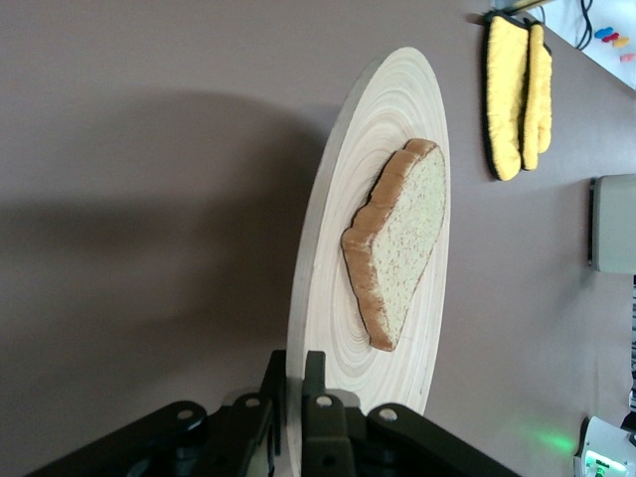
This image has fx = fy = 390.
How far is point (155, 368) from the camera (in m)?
0.244
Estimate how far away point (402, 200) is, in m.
0.247
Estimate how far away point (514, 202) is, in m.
0.639
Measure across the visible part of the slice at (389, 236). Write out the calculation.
True size ≈ 13.1 cm
Opposite edges: (360, 313), (427, 140)
Size in the image = √((427 − 360)² + (313 − 140)²) = 186 px
